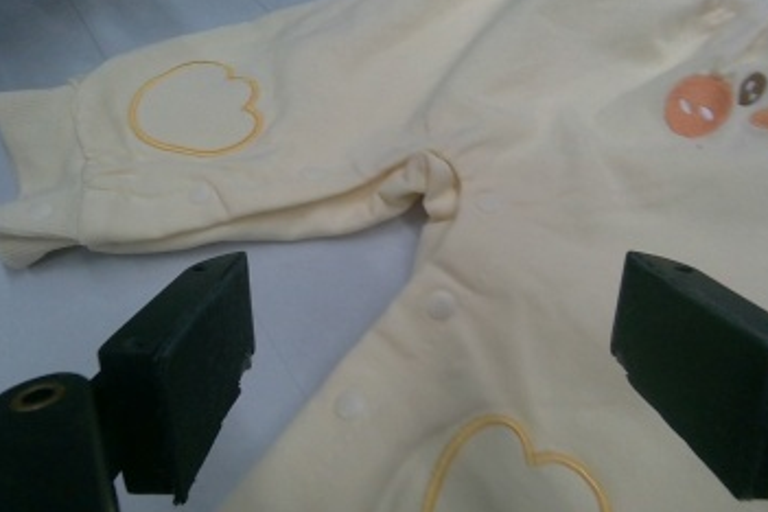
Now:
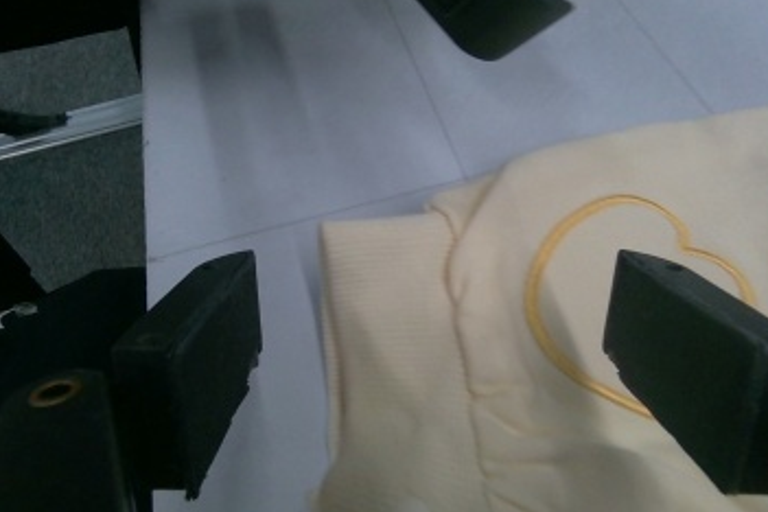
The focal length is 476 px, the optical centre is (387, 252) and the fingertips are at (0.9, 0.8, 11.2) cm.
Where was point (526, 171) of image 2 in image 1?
[120, 61]
